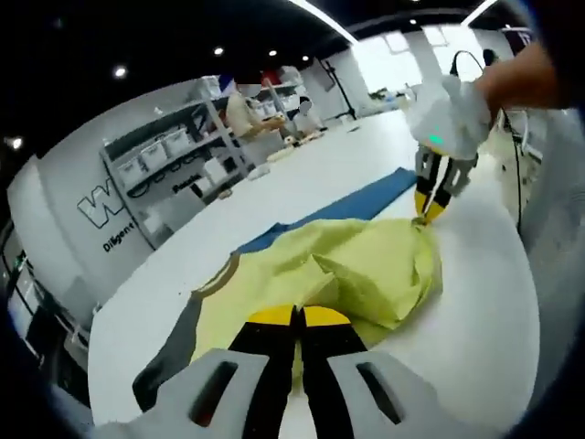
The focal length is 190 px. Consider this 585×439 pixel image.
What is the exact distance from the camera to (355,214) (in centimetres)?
34.9

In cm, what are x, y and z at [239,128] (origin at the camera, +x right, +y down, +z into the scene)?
(-45.1, -71.0, 134.8)

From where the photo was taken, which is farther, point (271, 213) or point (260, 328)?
point (271, 213)

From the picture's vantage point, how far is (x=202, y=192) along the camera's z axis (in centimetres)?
202.9

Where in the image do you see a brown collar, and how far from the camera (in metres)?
(220, 274), 0.355 metres

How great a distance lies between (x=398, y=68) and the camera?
316.9 cm

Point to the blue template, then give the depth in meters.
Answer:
[352,203], 0.388 meters

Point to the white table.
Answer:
(475, 311)

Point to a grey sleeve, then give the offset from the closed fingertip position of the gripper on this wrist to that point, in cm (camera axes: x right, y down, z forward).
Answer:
(170, 351), offset (-20.3, 16.4, 8.5)

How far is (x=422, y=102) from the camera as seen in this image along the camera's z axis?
0.13 meters

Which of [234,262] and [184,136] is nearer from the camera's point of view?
[234,262]

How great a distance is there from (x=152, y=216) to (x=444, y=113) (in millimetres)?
2068

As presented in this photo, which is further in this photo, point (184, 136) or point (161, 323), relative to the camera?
point (184, 136)

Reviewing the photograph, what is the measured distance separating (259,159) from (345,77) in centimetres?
485.0

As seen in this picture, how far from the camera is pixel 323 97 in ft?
15.77

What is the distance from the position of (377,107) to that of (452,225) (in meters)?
3.45

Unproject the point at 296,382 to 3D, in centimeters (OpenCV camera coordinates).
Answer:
(0.0, 15.5, 13.7)

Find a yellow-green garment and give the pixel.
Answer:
(347, 265)

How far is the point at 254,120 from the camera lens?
1422 millimetres

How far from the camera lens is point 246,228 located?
510mm

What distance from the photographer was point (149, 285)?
0.47 m

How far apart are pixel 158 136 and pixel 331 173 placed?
2712 mm
